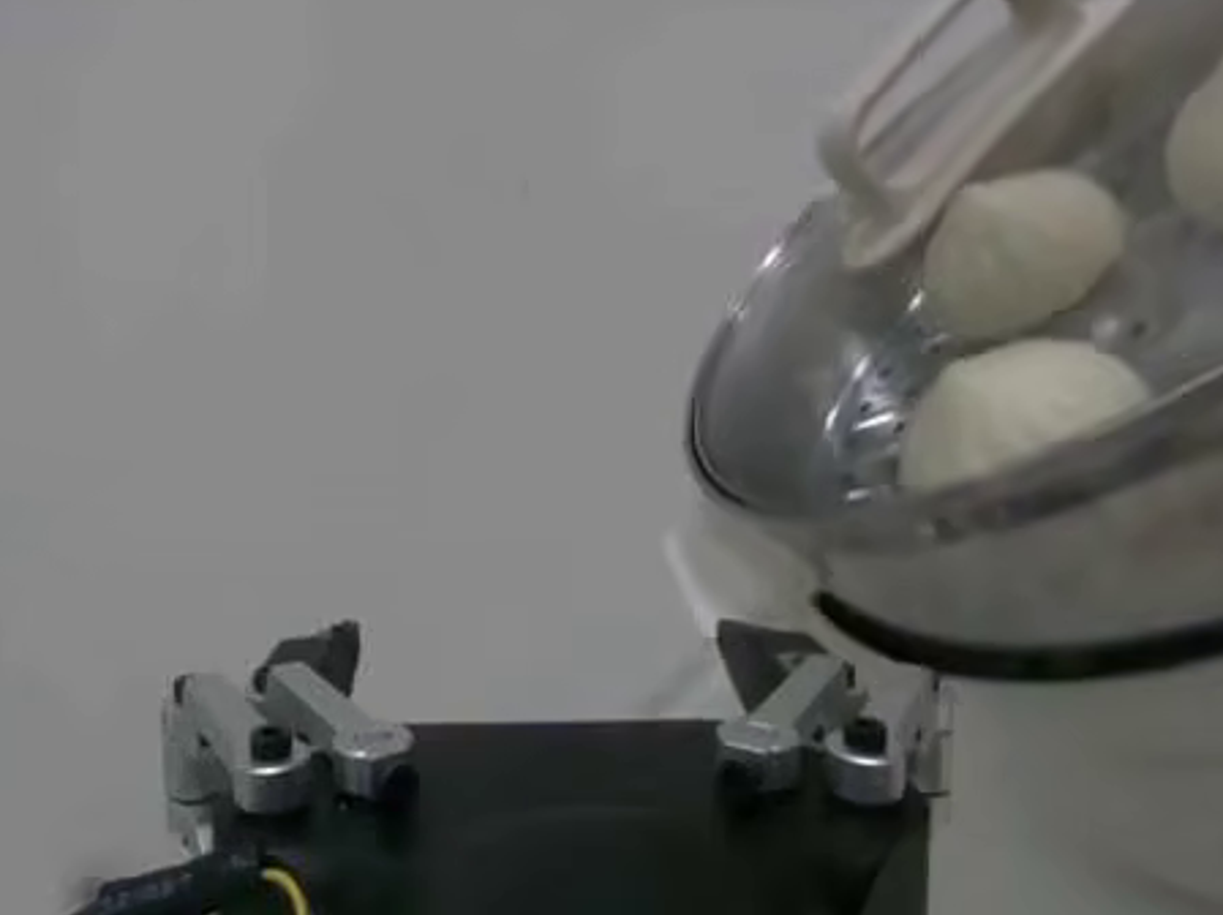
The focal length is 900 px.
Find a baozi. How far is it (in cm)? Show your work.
Location: (1025, 243)
Endpoints: (1007, 177), (1037, 318)
Apparent span = √((1037 - 1007)² + (318 - 177)²) = 144 px
Actual span ≈ 5.6 cm
Depth = focal length · actual span / apparent span = 900 · 5.6 / 144 = 35.0 cm
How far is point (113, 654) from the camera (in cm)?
60.7
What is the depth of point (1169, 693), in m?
0.227
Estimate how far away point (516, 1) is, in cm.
54.0
